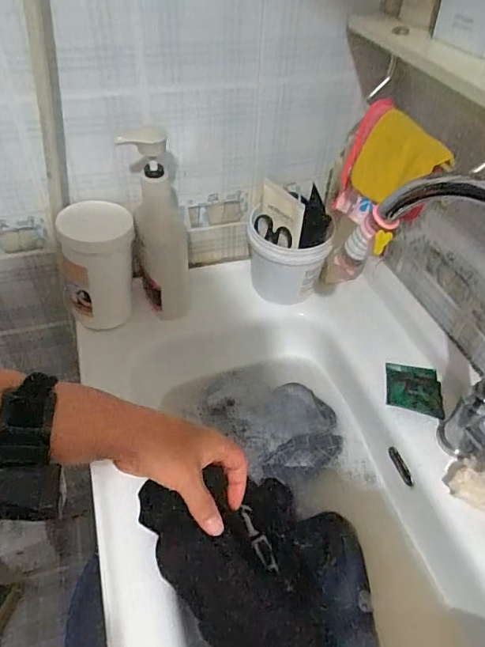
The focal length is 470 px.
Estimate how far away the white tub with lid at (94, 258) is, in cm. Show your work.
Opposite edges: (94, 200), (94, 330)
True size: about 18.0 cm
Size in the image = 330 - 200 = 130 px
Distance from the camera = focal length * true size / size in the image = 470 * 18.0 / 130 = 65.1 cm
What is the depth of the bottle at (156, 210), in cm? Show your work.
Opposite edges: (141, 126), (177, 318)
True size: about 25.9 cm
Size in the image = sqrt((177 - 141)^2 + (318 - 126)^2) = 195 px
Distance from the camera = focal length * true size / size in the image = 470 * 25.9 / 195 = 62.4 cm
